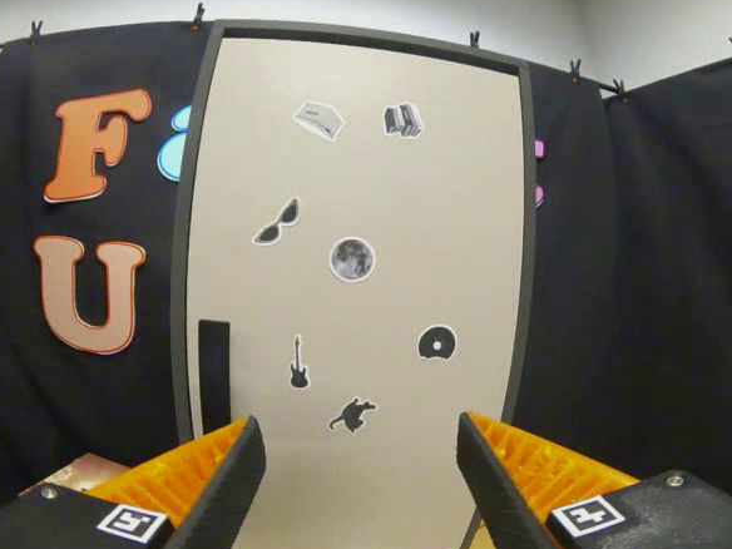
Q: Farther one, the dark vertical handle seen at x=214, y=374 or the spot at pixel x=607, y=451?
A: spot at pixel x=607, y=451
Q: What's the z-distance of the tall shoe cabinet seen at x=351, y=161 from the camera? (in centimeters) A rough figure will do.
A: 39
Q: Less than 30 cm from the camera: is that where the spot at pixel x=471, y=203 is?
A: nope
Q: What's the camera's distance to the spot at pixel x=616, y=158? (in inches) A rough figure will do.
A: 41
